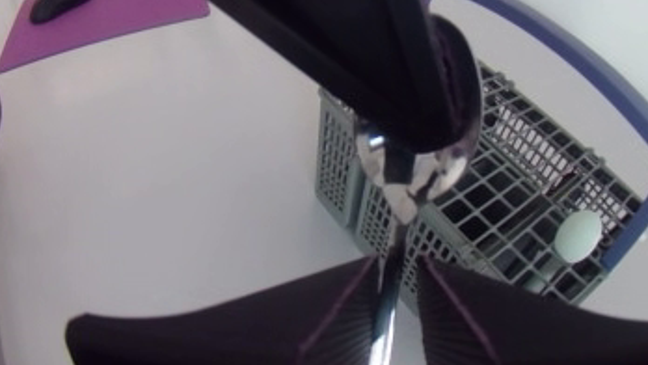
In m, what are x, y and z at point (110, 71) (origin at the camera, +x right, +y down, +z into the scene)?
(-0.278, -0.133, 0.481)

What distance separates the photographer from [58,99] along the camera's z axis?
444mm

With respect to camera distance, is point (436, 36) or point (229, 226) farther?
point (229, 226)

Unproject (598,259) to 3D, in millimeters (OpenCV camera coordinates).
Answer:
(161, 50, 212)

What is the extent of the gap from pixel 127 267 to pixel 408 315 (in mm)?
233

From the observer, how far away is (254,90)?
0.472m

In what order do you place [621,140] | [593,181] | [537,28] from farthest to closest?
1. [621,140]
2. [593,181]
3. [537,28]

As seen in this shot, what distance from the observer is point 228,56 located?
20.04 inches

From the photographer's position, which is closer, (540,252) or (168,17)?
(540,252)

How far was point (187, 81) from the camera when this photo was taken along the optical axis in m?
0.474

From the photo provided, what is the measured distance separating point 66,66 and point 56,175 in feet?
0.645

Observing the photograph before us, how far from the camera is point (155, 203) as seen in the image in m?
0.368

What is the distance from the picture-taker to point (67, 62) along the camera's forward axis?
489mm

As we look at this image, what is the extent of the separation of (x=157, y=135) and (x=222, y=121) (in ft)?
0.235

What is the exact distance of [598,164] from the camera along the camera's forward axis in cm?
26.5

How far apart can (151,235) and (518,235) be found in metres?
0.290

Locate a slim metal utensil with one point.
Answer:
(401, 185)

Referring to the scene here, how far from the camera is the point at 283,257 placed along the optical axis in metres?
0.344
